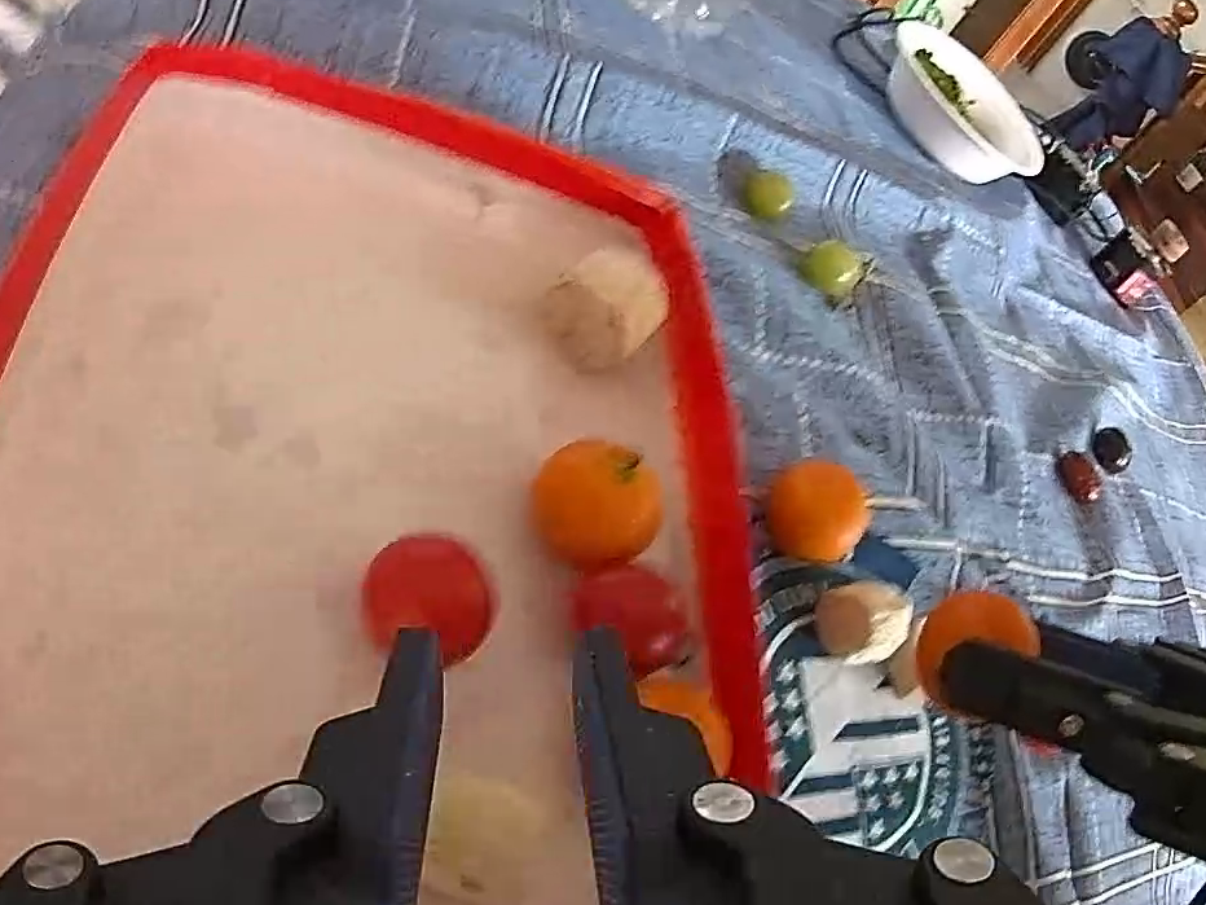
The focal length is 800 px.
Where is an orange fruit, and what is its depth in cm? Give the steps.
Position in the image: (597, 509)
Endpoints: (532, 516), (660, 490)
Apparent span = √((660 - 532)² + (516 - 490)²) = 131 px
Real span ≈ 3.5 cm
Depth = focal length · real span / apparent span = 800 · 3.5 / 131 = 21.4 cm
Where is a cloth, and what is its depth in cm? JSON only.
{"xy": [978, 357], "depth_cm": 35.7}
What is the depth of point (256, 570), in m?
0.19
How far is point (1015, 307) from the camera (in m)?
0.44
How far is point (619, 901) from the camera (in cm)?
7.2
